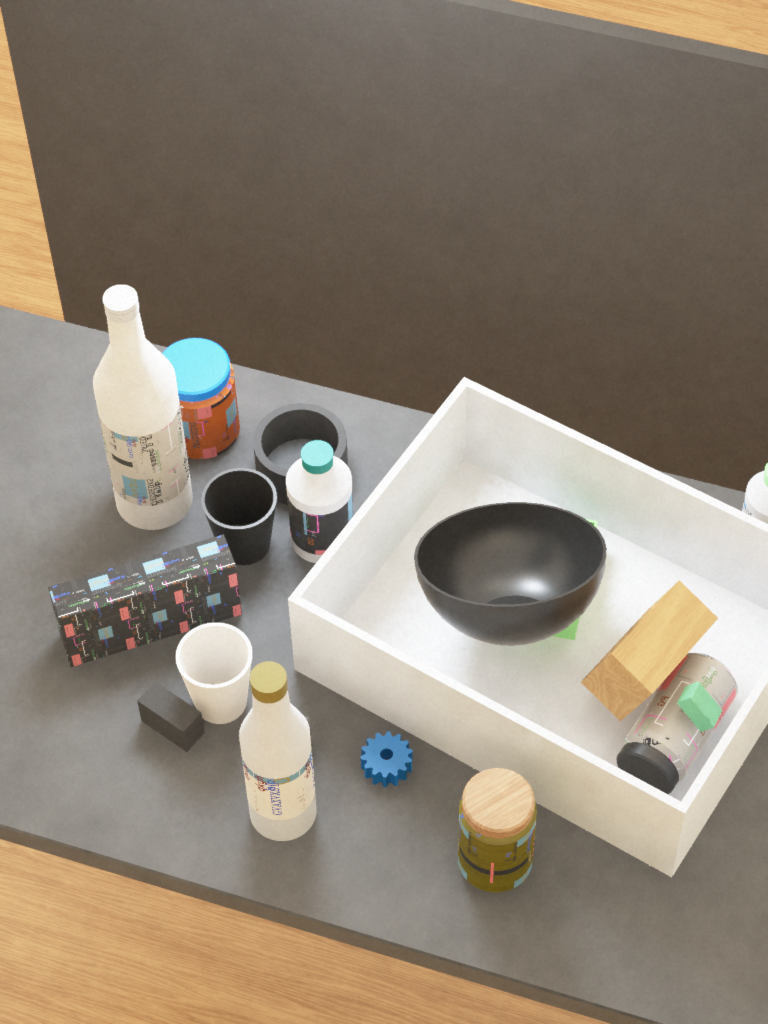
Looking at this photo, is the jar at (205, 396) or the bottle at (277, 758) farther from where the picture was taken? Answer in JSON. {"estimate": "jar"}
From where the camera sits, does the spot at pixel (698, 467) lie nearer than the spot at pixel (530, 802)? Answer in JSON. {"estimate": false}
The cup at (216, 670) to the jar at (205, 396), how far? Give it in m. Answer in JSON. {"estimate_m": 0.27}
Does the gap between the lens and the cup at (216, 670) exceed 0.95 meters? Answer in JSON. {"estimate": true}
